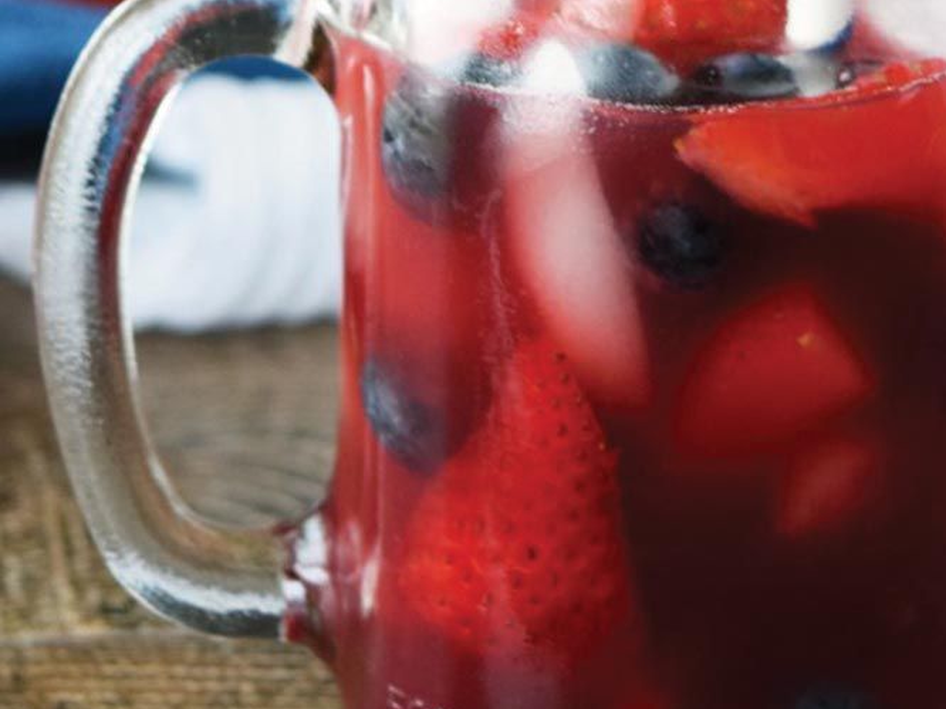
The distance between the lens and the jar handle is 0.451 metres.
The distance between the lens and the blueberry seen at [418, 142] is 0.423 metres.
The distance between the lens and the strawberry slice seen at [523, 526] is 0.418 metres.
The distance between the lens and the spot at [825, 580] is 0.418 metres.
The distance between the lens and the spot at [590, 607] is 0.418 metres.
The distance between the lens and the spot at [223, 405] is 0.565 metres.
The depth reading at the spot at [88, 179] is 0.449 metres.
